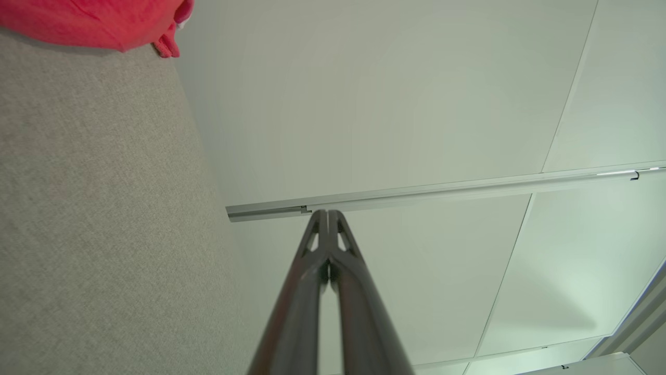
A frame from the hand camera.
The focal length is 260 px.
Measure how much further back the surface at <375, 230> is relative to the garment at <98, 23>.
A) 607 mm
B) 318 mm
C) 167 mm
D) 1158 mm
A) 607 mm
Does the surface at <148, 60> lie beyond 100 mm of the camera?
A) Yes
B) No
A) Yes
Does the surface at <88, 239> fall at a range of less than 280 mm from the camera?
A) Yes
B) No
A) Yes
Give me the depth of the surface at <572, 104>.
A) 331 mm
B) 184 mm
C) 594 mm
C) 594 mm
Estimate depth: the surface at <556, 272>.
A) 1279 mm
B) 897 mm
B) 897 mm
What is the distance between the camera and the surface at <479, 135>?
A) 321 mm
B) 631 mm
B) 631 mm
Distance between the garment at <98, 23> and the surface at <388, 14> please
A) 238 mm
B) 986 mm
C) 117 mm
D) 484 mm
D) 484 mm
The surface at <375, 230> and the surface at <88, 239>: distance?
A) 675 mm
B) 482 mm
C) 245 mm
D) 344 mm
A) 675 mm
